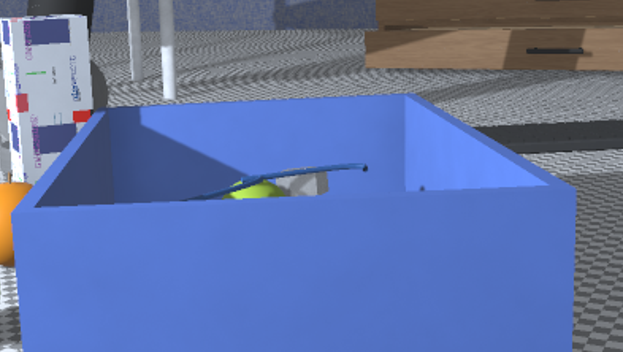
Q: Distance of the keyboard at (588,135) from the lens?
[a] 576 millimetres
[b] 2597 millimetres
[c] 1223 millimetres
A: c
Q: Tell which is farther away: the nut at (303,183) or pixel (465,278).
[a] pixel (465,278)
[b] the nut at (303,183)
A: b
Q: Distance of pixel (42,0) from the lens?
[a] 4128 millimetres
[b] 1100 millimetres
[c] 568 millimetres
[d] 2131 millimetres
A: b
